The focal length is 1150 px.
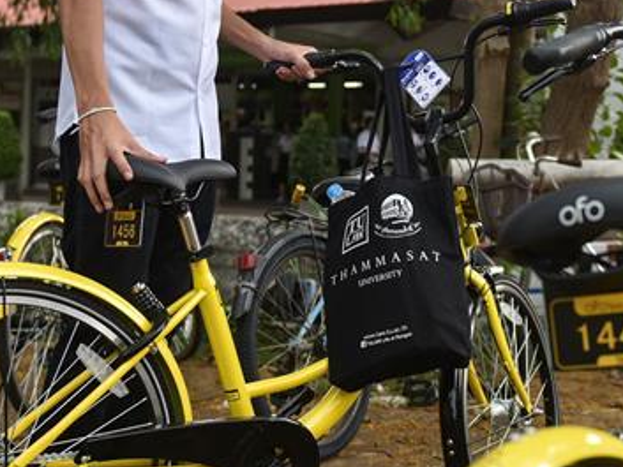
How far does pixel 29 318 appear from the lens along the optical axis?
101 inches

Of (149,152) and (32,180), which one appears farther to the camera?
(32,180)

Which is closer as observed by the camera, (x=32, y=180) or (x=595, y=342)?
(x=595, y=342)

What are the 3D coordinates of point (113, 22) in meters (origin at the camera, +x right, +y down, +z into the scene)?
(-0.43, -0.46, 2.55)

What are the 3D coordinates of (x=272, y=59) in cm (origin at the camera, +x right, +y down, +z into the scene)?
(-9, -43, 285)

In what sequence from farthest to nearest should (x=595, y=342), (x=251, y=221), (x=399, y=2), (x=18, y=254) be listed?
(x=399, y=2), (x=251, y=221), (x=18, y=254), (x=595, y=342)

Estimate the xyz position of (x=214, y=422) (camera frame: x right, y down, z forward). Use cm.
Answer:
(-19, 37, 233)

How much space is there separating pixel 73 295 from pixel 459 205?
42.7 inches

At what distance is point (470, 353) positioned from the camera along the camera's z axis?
242 cm

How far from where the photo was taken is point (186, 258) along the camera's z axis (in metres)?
2.62

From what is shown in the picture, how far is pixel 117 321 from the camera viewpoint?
7.43 ft

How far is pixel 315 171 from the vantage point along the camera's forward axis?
1638cm

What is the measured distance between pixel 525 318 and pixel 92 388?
1394 mm

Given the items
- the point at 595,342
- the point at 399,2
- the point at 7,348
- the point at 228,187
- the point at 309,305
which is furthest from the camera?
the point at 228,187

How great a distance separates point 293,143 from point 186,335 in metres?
14.9

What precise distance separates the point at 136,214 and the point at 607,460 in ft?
4.70

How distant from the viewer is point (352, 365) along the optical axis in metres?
2.39

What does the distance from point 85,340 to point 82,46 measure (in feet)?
1.91

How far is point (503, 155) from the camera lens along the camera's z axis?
560cm

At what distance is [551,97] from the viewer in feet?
16.6

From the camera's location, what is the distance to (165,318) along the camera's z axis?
2333 mm

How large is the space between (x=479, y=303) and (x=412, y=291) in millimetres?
789

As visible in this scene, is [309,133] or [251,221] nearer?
[251,221]
